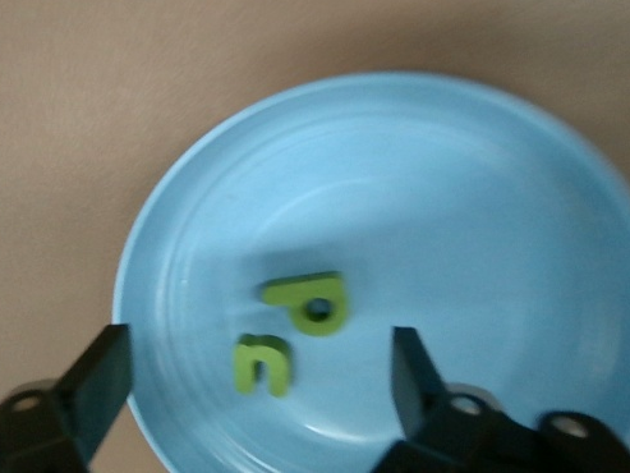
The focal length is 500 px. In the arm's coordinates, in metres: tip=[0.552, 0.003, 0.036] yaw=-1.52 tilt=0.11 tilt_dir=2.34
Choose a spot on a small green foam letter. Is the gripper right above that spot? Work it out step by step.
Small green foam letter: pixel (257, 350)
Going straight down, the gripper lands at: (274, 306)
Gap right in the picture ≈ -0.007 m
Gap up in the picture ≈ -0.016 m
Picture right, in the arm's axes = (cos(yaw), sin(yaw)) = (cos(-1.52), sin(-1.52)) = (0.051, -0.999)
Picture up, in the arm's axes = (-sin(yaw), cos(yaw)) = (0.999, 0.051)
Move = gap right · picture right + gap up · picture up = -0.007 · (0.051, -0.999) + (-0.016) · (0.999, 0.051) = (-0.016, 0.006) m
Target = tip + move = (0.552, 0.003) + (-0.016, 0.006) = (0.536, 0.009) m
Length of the move = √((-0.016)² + 0.006²) = 0.017 m
Lined up (within 0.02 m)? 0.017 < 0.02, so yes
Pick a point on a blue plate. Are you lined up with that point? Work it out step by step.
Blue plate: pixel (476, 226)
Going straight down, the gripper lands at: (274, 306)
Gap right in the picture ≈ 0.079 m
Gap up in the picture ≈ 0.034 m
Picture right, in the arm's axes = (cos(yaw), sin(yaw)) = (cos(-1.52), sin(-1.52)) = (0.051, -0.999)
Picture up, in the arm's axes = (-sin(yaw), cos(yaw)) = (0.999, 0.051)
Move = gap right · picture right + gap up · picture up = 0.079 · (0.051, -0.999) + 0.034 · (0.999, 0.051) = (0.038, -0.077) m
Target = tip + move = (0.552, 0.003) + (0.038, -0.077) = (0.590, -0.074) m
Length of the move = √(0.038² + (-0.077)²) = 0.086 m
Lined up (within 0.02 m)? 0.086 ≥ 0.02, so no
